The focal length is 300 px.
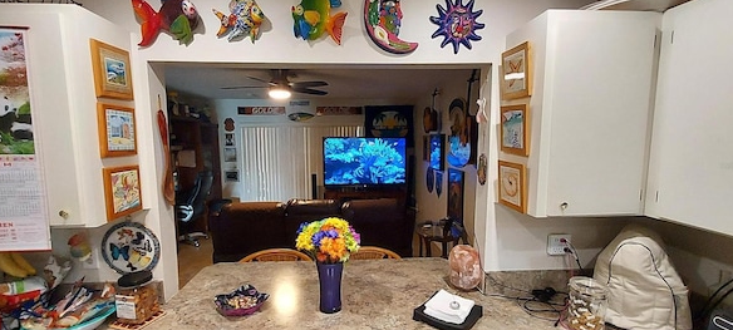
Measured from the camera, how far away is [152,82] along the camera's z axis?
1.35 meters

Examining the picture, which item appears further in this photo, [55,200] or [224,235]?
[224,235]

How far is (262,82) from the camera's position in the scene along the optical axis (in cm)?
360

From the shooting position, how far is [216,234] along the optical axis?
3034 mm

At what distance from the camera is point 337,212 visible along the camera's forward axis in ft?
10.2

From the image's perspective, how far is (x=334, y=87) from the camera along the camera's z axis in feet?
13.8

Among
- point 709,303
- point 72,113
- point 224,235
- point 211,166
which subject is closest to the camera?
point 72,113

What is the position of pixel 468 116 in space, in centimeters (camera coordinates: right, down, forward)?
(92, -44, 281)

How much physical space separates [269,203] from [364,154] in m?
2.25

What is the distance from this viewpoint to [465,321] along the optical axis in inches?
49.3

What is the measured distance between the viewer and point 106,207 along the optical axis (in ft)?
3.69

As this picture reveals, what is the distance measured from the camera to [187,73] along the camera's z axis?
3152 millimetres

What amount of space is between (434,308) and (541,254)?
2.14 ft

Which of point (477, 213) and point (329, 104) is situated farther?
point (329, 104)

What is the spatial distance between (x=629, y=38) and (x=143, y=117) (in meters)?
2.00

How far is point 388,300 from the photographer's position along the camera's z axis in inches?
58.3

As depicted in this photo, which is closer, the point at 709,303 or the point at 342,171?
the point at 709,303

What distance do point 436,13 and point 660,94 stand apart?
3.00ft

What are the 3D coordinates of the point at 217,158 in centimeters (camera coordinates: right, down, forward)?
(-261, -11, 523)

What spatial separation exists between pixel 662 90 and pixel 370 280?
4.89 feet

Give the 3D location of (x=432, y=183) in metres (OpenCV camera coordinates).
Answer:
(0.93, 0.27, 4.41)

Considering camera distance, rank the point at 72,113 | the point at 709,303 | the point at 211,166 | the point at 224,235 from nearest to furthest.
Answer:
1. the point at 72,113
2. the point at 709,303
3. the point at 224,235
4. the point at 211,166

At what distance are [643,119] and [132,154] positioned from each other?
2070 millimetres
